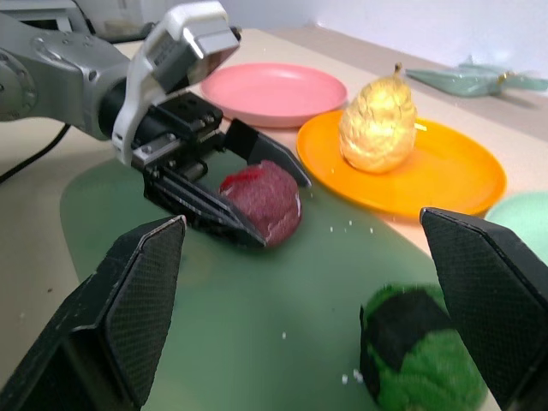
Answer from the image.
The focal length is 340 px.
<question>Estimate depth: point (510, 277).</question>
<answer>6.4 centimetres.</answer>
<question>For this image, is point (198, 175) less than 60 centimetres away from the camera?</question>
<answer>Yes.</answer>
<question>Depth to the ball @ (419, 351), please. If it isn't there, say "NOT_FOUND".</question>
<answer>12.8 centimetres.</answer>
